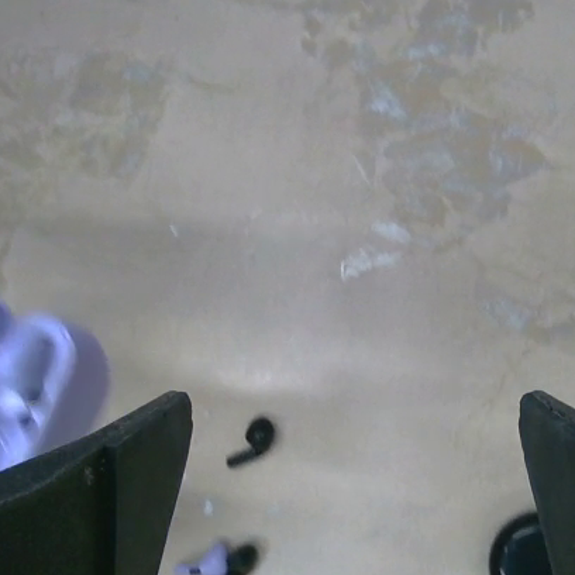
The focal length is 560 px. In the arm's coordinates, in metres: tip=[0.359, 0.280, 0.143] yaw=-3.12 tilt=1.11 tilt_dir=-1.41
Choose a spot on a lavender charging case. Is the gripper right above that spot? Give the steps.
Lavender charging case: at (0, 388)
Spot straight below the gripper: (425, 427)
Gap right in the picture: about -0.089 m
Gap up in the picture: about 0.004 m
Picture right, in the arm's axes = (cos(yaw), sin(yaw)) = (cos(-3.12), sin(-3.12)) = (-1.000, -0.022)
Picture up, in the arm's axes = (-sin(yaw), cos(yaw)) = (0.022, -1.000)
Move = gap right * picture right + gap up * picture up = -0.089 * (-1.000, -0.022) + 0.004 * (0.022, -1.000) = (0.089, -0.002) m
Goal = tip + move = (0.359, 0.280) + (0.089, -0.002) = (0.448, 0.278) m
Length of the move = sqrt(0.089^2 + (-0.002)^2) = 0.089 m
Lined up (within 0.02 m)? 0.089 >= 0.02, so no
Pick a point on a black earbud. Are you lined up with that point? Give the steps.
Black earbud: at (260, 433)
Spot straight below the gripper: (425, 427)
Gap right in the picture: about -0.082 m
Gap up in the picture: about -0.001 m
Picture right, in the arm's axes = (cos(yaw), sin(yaw)) = (cos(-3.12), sin(-3.12)) = (-1.000, -0.022)
Picture up, in the arm's axes = (-sin(yaw), cos(yaw)) = (0.022, -1.000)
Move = gap right * picture right + gap up * picture up = -0.082 * (-1.000, -0.022) + (-0.001) * (0.022, -1.000) = (0.082, 0.003) m
Goal = tip + move = (0.359, 0.280) + (0.082, 0.003) = (0.441, 0.283) m
Length of the move = sqrt(0.082^2 + 0.003^2) = 0.082 m
Lined up (within 0.02 m)? 0.082 >= 0.02, so no
